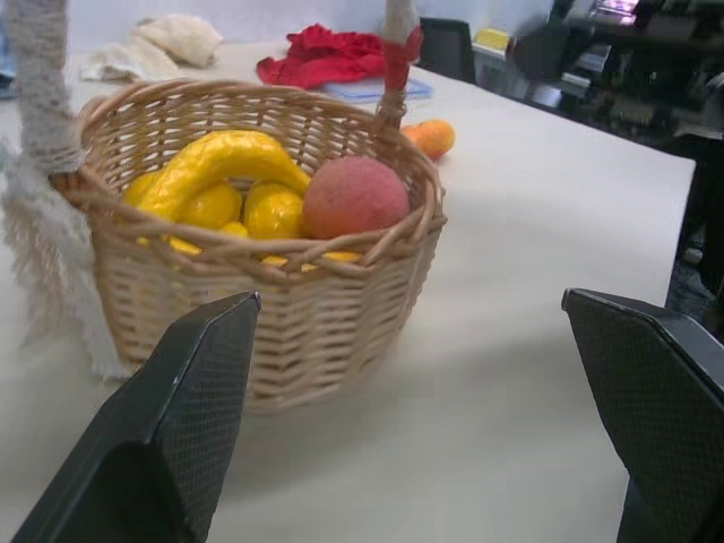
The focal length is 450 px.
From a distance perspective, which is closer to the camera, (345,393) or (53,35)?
(53,35)

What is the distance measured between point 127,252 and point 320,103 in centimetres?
18.2

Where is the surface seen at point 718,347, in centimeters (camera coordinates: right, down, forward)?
(5.4, 1.1, 6.6)

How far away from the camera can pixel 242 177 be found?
0.279 m

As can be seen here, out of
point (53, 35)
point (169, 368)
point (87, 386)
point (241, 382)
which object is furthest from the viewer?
point (87, 386)

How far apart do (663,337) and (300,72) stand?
73.0 cm

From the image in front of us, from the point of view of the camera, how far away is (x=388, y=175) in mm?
248

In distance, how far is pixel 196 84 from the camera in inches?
11.07

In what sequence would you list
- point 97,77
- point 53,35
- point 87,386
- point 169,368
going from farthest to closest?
point 97,77 → point 87,386 → point 53,35 → point 169,368

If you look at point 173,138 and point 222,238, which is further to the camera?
point 173,138

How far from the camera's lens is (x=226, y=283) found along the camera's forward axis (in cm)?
16.0

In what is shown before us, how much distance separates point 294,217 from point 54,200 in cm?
13.5

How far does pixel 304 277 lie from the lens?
0.165 m

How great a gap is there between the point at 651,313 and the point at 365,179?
0.598ft

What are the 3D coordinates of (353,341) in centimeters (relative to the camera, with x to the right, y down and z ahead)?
(-0.3, 3.1, 20.6)

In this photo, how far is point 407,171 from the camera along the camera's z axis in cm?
26.7

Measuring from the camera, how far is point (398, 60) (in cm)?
24.8

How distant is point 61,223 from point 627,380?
170 mm

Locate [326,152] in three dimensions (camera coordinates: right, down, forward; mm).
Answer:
(-23, -84, 310)

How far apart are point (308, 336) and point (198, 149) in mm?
135

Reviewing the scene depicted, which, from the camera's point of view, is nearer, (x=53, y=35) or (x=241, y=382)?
(x=241, y=382)

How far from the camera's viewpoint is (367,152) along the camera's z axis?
296mm

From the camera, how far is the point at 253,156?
267 mm
